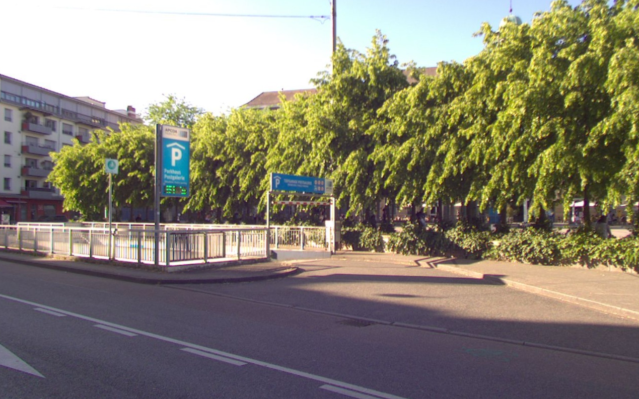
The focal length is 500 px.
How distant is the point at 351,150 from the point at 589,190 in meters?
8.49

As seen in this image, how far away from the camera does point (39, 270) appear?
14.7 meters

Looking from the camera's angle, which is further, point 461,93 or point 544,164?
point 461,93

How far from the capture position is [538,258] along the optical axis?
1483 centimetres

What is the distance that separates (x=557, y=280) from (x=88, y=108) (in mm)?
76282

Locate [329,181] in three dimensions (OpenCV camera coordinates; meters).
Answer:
(0.34, -0.67, 19.15)

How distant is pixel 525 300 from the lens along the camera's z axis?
9.63 metres

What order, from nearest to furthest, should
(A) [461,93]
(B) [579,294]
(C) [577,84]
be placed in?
(B) [579,294] < (C) [577,84] < (A) [461,93]

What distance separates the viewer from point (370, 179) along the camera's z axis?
65.1 feet

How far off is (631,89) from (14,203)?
214 ft

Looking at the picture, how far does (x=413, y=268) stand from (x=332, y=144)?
21.7 feet

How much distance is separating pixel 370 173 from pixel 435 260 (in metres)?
4.56

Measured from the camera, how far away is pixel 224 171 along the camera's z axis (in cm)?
2767

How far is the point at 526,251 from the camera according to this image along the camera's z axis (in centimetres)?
1500

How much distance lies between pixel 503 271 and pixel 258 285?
6.40 meters

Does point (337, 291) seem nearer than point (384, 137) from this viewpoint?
Yes

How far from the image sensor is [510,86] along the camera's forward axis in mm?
13788

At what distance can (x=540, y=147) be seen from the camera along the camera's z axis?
14709mm

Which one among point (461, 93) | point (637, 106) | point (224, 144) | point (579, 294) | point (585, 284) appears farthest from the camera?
point (224, 144)

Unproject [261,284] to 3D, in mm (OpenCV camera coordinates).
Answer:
(-1382, 1949, 11776)

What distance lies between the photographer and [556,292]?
33.4ft

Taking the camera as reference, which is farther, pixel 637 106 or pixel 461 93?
pixel 461 93

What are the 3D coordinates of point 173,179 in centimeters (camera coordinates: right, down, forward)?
(-420, -57, 1423)
